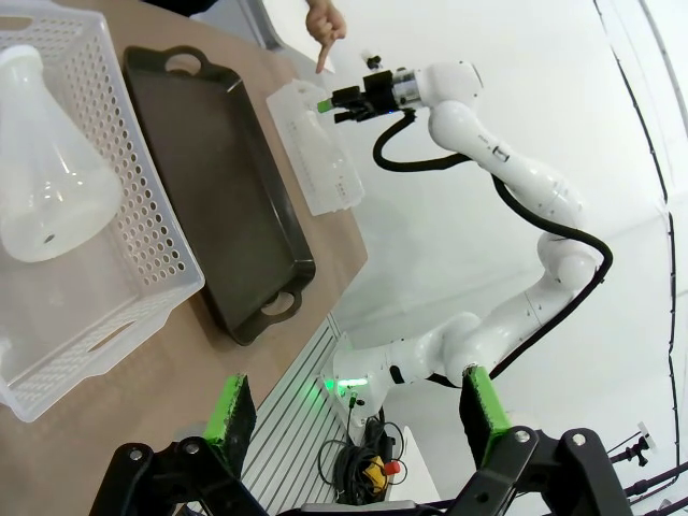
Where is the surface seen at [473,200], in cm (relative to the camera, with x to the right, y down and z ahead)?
(57.7, -27.8, 165.3)

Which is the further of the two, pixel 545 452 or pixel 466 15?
pixel 466 15

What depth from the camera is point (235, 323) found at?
46.5 centimetres

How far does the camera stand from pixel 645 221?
54.93 inches

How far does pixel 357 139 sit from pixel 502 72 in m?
0.692

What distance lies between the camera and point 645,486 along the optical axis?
72.4cm

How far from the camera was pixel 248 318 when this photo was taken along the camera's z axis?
49.3 centimetres

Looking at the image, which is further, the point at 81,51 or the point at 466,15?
the point at 466,15

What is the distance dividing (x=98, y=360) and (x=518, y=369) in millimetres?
1978

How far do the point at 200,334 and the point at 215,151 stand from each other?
0.894ft

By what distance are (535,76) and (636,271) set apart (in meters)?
1.020

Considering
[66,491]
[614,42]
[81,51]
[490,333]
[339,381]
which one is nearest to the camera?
[66,491]

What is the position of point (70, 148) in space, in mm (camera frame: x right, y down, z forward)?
(-196, -82, 223)

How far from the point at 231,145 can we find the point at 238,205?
0.108 m

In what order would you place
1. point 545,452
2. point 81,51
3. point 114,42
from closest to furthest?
point 545,452 → point 81,51 → point 114,42

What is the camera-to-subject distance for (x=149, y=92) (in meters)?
0.423

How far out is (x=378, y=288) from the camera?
193.2 cm

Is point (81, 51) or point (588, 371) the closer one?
point (81, 51)

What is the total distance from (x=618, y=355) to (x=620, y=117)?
47.01 inches

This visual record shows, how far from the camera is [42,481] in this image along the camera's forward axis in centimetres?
18.9

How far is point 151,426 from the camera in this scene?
30.6 cm

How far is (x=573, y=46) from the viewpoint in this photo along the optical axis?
123.0cm

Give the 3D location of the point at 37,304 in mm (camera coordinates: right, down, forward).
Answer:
(-239, 32, 236)
